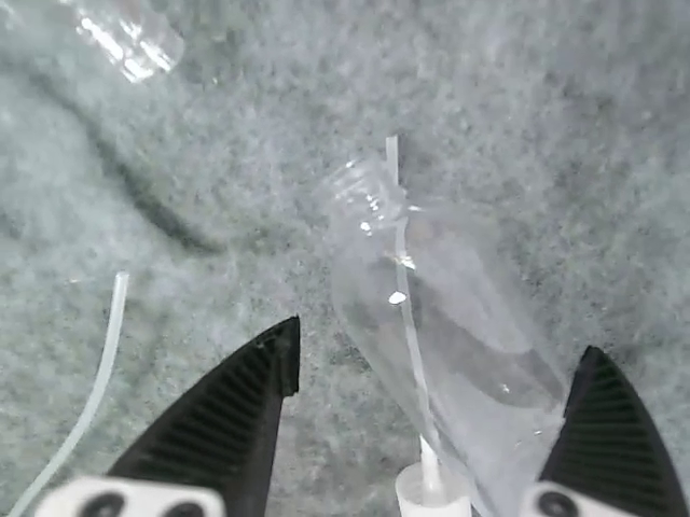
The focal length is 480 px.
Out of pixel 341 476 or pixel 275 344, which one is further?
pixel 341 476

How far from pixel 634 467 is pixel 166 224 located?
0.396 ft

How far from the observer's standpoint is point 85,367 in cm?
14.5

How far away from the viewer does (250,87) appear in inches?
5.00

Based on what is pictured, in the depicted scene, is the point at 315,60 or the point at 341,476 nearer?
the point at 315,60

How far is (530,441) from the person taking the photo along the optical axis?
0.148 meters

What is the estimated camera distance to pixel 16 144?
0.127m

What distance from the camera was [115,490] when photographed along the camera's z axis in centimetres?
7.3

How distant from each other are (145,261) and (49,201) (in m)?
0.029

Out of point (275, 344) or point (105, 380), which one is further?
point (105, 380)

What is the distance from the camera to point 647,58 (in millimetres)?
131

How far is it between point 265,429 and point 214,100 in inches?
3.28

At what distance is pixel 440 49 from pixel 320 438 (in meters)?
0.121

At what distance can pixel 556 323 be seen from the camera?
15.1 cm

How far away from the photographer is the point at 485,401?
0.482 feet

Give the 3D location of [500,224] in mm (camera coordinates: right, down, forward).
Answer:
(43, -10, 142)

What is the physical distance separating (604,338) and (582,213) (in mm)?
42

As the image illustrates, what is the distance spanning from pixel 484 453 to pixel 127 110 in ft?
0.469

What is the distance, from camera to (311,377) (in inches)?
5.94

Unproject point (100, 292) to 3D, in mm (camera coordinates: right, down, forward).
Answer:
(-72, 9, 139)

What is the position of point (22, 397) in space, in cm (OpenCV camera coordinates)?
(-10.0, 4.2, 14.7)
